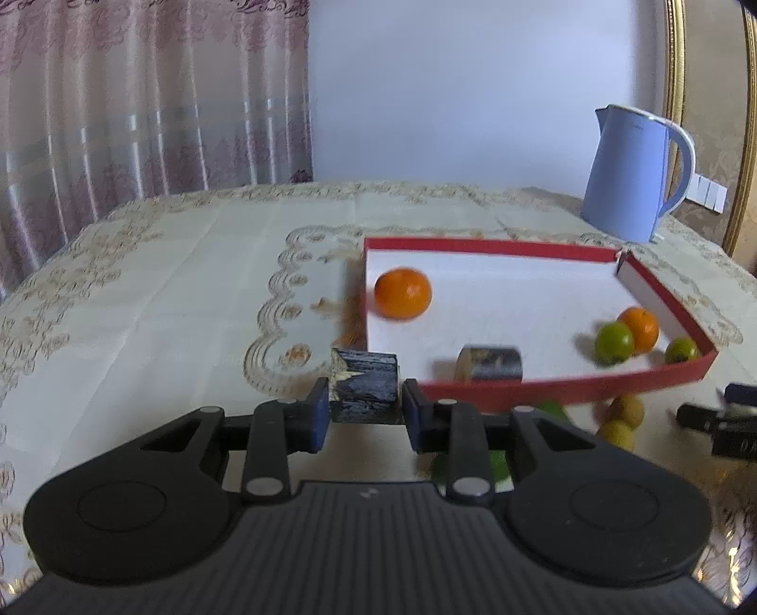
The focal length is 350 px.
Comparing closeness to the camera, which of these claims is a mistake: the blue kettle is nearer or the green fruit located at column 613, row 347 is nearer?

the blue kettle is nearer

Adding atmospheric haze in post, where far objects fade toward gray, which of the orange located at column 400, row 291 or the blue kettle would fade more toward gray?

the blue kettle

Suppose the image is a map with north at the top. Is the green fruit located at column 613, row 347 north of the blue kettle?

no

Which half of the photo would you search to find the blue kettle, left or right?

right

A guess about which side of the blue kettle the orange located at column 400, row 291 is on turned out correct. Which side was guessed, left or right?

left

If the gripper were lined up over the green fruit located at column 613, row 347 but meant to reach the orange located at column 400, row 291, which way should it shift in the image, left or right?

left

